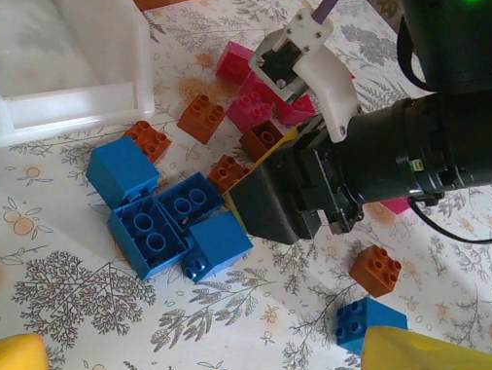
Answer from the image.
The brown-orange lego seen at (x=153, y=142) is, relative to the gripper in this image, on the left.
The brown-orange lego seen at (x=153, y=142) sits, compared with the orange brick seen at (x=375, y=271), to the left in the photo.
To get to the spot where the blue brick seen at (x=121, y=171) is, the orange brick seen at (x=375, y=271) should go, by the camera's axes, 0.20 metres to the left, 0.08 metres up and 0.06 metres back.
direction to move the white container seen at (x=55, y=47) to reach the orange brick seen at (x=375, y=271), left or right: right
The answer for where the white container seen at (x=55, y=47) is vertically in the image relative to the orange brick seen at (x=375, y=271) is up.
